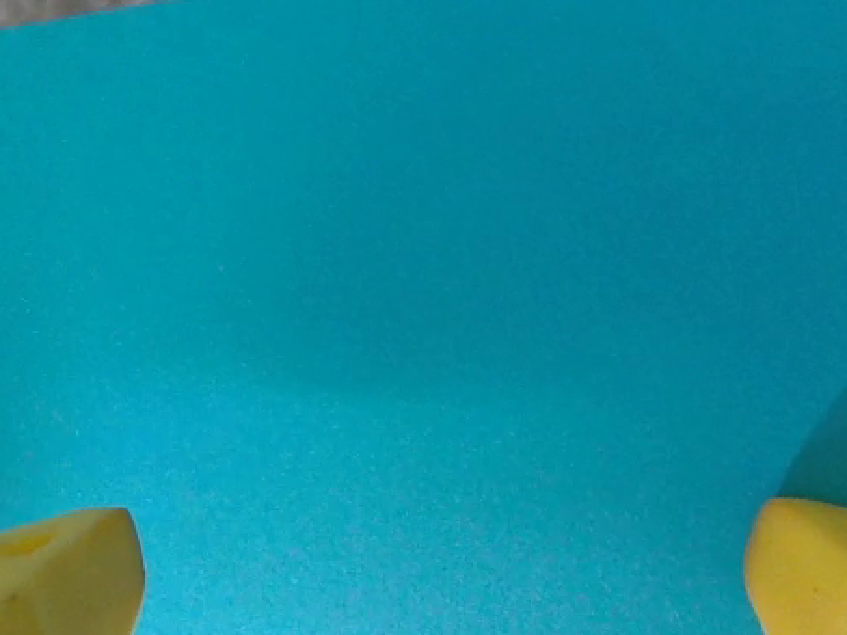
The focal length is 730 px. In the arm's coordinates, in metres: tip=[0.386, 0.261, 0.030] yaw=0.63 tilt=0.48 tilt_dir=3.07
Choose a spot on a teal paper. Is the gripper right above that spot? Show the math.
Teal paper: at (443, 287)
Where the gripper would land: (484, 497)
Offset right in the picture ~ -0.005 m
Offset up in the picture ~ 0.031 m
Picture right, in the arm's axes = (cos(yaw), sin(yaw)) = (cos(0.63), sin(0.63)) = (0.808, 0.589)
Picture up, in the arm's axes = (-sin(yaw), cos(yaw)) = (-0.589, 0.808)
Move = offset right * picture right + offset up * picture up = -0.005 * (0.808, 0.589) + 0.031 * (-0.589, 0.808) = (-0.022, 0.022) m
Goal = tip + move = (0.386, 0.261) + (-0.022, 0.022) = (0.364, 0.283) m
Distance to move = sqrt((-0.022)**2 + 0.022**2) = 0.031 m
Lined up (within 0.02 m)? 0.031 >= 0.02, so no
